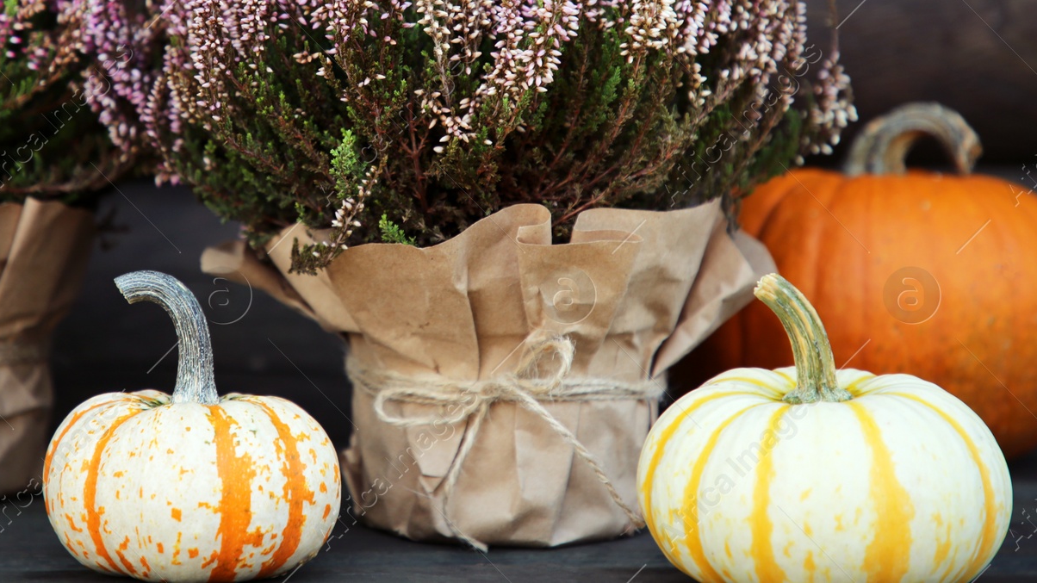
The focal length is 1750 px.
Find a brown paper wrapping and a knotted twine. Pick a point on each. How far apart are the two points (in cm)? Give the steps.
Brown paper wrapping: at (488, 338), depth ≈ 56.6 cm
Knotted twine: at (502, 389), depth ≈ 56.2 cm
Offset across the image ≈ 1.6 cm
Depth offset = 56.6 - 56.2 = 0.4 cm
Total distance = √(offset across the image² + depth offset²) = √(1.6² + 0.4²) = 1.6 cm
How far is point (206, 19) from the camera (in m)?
0.552
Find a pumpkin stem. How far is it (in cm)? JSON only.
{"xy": [183, 330], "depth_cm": 56.5}
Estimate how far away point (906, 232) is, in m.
0.671
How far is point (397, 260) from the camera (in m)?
0.553
